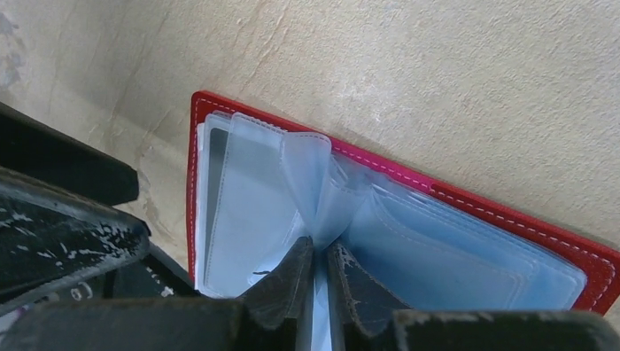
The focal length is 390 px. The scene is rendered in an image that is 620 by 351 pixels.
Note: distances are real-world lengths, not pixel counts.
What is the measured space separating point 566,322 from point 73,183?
159mm

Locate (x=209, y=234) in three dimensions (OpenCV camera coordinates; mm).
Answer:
(-45, 26, 175)

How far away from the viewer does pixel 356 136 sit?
132mm

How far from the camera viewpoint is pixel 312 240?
0.135m

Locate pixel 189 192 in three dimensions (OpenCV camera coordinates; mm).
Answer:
(-56, 8, 182)

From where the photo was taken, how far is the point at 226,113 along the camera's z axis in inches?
6.13

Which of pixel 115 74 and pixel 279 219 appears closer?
pixel 279 219

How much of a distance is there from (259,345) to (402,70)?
9.7 centimetres

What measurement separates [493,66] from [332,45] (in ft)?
0.164

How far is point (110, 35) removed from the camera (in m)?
0.177

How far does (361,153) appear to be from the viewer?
0.133m

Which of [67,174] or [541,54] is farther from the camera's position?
[67,174]

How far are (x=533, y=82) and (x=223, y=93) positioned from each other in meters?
0.109

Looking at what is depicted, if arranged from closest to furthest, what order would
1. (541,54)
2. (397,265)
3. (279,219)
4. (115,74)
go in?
(541,54) → (397,265) → (279,219) → (115,74)

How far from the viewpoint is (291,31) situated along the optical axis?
0.131 m

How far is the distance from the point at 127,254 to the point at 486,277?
11.3cm

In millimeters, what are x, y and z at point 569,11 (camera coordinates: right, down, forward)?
(64, -40, 91)

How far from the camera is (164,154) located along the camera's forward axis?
0.186m

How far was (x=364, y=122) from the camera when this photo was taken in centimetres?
12.9

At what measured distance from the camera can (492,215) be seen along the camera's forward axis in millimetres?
116

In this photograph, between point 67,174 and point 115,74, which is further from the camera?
point 115,74

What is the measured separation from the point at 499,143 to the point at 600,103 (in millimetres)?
26

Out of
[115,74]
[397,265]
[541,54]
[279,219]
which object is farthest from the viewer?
[115,74]
